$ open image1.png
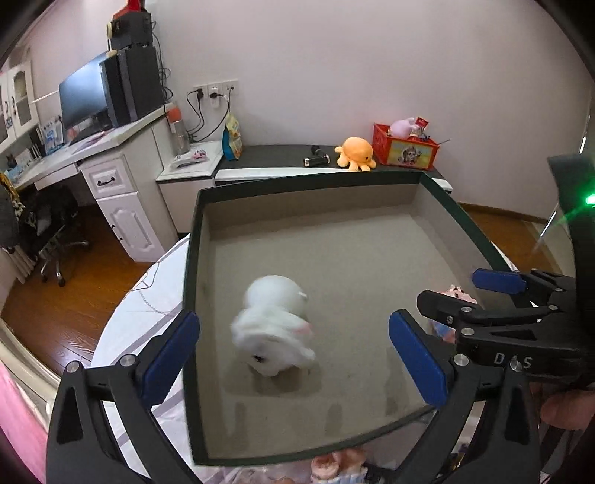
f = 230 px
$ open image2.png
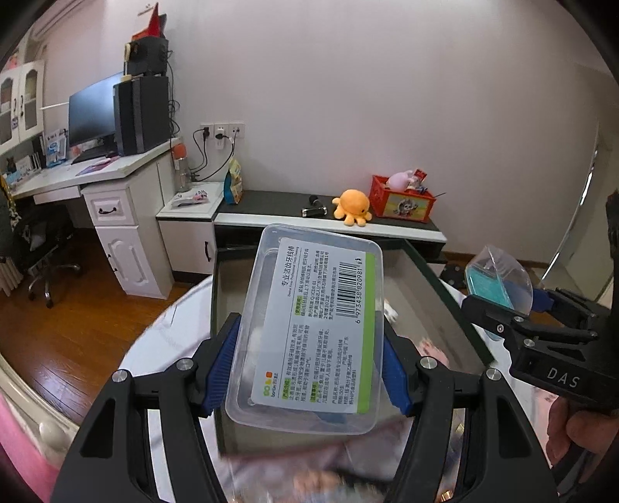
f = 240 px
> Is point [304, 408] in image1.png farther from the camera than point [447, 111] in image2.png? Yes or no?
no
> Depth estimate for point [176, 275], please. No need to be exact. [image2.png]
1208 millimetres
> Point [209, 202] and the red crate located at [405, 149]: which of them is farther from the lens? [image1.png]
the red crate located at [405, 149]
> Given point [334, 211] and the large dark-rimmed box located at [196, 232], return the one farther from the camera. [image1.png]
point [334, 211]
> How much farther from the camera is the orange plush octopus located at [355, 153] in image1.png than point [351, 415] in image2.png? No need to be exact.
869 millimetres
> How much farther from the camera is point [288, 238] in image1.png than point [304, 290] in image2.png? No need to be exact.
151 millimetres
